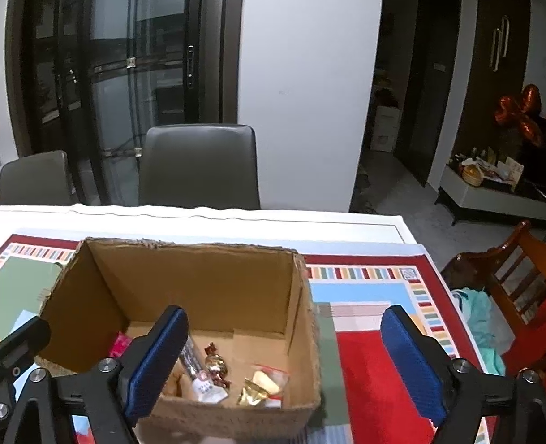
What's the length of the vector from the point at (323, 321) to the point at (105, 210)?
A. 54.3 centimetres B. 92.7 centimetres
A
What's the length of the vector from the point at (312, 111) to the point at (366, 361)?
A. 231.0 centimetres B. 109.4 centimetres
B
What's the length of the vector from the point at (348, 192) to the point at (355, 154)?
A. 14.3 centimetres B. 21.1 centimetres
B
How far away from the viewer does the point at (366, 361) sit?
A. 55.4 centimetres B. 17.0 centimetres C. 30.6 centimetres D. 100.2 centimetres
C
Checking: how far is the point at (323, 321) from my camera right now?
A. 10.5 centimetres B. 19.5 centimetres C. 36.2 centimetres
C
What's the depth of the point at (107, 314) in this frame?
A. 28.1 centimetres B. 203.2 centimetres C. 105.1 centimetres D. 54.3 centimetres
A
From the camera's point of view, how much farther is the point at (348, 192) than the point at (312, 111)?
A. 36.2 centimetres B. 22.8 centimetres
B
